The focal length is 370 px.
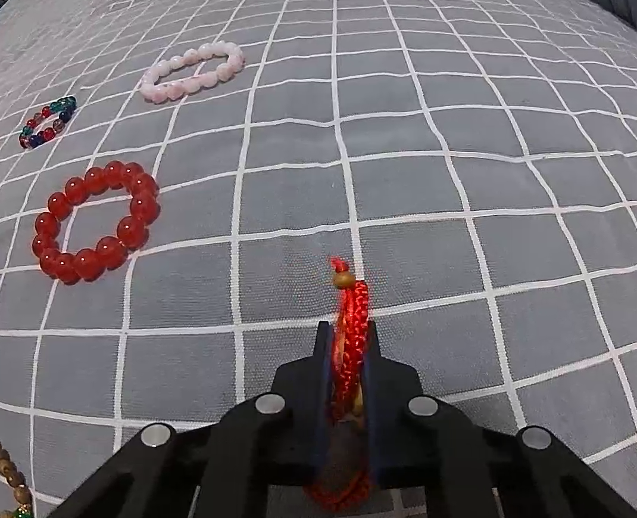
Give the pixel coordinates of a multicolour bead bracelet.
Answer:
(47,123)

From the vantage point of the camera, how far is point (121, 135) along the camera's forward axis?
0.20 m

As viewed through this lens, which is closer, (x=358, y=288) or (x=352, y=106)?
(x=358, y=288)

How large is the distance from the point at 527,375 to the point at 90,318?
177 millimetres

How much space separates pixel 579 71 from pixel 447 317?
0.24 m

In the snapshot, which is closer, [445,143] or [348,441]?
[348,441]

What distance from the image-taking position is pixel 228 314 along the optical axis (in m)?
0.14

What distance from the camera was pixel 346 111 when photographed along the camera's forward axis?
0.19 meters

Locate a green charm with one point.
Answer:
(24, 515)

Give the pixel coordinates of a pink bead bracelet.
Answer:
(193, 71)

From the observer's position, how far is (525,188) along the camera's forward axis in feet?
0.51

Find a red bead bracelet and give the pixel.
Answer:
(97, 221)

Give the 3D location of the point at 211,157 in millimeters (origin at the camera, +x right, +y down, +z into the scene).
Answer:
(-56, -51, 178)

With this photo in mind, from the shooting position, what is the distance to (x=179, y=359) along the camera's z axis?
0.13 meters

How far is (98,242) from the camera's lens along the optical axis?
148mm

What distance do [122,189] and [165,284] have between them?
0.229ft

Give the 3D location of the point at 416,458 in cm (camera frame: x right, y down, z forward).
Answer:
(1.9, 4.1, 6.5)

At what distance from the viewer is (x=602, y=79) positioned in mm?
199

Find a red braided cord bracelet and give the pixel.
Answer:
(351,339)

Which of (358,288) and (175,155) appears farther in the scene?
(175,155)

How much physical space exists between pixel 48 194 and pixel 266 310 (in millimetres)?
164

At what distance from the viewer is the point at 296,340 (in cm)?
12.8
